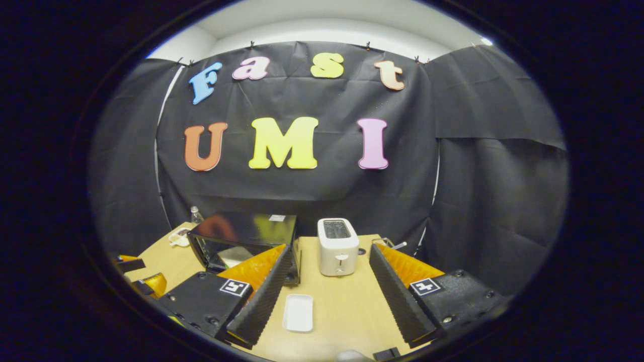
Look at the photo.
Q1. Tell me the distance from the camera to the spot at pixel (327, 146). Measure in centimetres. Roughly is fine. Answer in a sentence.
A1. The distance from the camera to the spot at pixel (327, 146) is 81cm.

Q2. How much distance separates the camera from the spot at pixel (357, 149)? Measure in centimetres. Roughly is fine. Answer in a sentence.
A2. Judging by eye, the spot at pixel (357, 149) is 81cm from the camera.

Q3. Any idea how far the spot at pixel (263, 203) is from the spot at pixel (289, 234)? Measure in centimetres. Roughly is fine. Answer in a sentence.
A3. distance from the spot at pixel (263, 203) to the spot at pixel (289, 234) is roughly 44cm

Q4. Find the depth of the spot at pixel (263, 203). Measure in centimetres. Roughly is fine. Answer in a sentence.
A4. The range from the camera to the spot at pixel (263, 203) is 81cm.

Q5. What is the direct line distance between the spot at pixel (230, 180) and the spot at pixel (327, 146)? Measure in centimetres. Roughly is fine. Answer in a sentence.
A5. The segment joining the spot at pixel (230, 180) and the spot at pixel (327, 146) has a length of 55cm.

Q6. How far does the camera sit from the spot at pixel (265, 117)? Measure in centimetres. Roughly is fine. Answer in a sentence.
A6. From where the picture was taken, the spot at pixel (265, 117) is about 76cm away.

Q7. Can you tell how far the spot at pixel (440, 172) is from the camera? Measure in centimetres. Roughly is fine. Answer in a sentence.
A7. The distance between the camera and the spot at pixel (440, 172) comes out to 79cm.

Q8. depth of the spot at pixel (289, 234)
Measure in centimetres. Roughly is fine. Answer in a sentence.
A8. The distance between the lens and the spot at pixel (289, 234) is 44cm.

